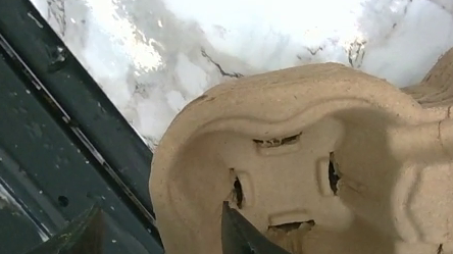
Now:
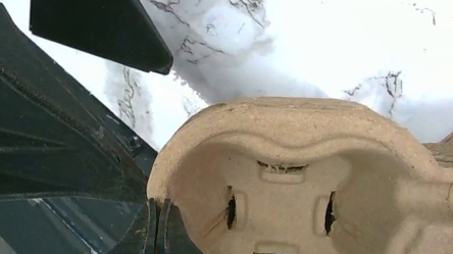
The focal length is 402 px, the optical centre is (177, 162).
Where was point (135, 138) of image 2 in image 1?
[60, 48]
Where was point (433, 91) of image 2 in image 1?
[389, 68]
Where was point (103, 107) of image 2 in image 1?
[26, 2]
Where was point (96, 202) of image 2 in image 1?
[0, 116]
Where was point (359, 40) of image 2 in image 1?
out of view
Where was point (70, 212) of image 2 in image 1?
out of view
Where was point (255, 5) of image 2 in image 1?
out of view
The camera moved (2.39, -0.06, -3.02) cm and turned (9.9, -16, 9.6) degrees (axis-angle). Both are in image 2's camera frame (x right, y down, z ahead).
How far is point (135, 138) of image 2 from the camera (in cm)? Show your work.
In image 1: (60, 48)
Lens distortion: small
Corrected for the turn = (60, 48) rotated by (-9.9, 16, -9.6) degrees = (166, 134)
Shift in x = 166 - 135 = 31 px
Pixels from centre = 166 - 177 = -11 px
Depth = (focal length × move right - pixels from centre × move ahead) / shift = (402 × 2.39 - (-11) × (-3.02)) / 31 = (960.78 - 33.22) / 31 = 927.56 / 31 = 29.9 cm
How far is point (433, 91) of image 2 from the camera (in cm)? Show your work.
In image 1: (389, 68)
Lens distortion: small
Corrected for the turn = (389, 68) rotated by (-9.9, 16, -9.6) degrees = (532, 77)
Shift in x = 532 - 433 = 99 px
Pixels from centre = 532 - 177 = 355 px
Depth = (focal length × move right - pixels from centre × move ahead) / shift = (402 × 2.39 - 355 × (-3.02)) / 99 = (960.78 - (-1072.1)) / 99 = 2032.88 / 99 = 20.5 cm
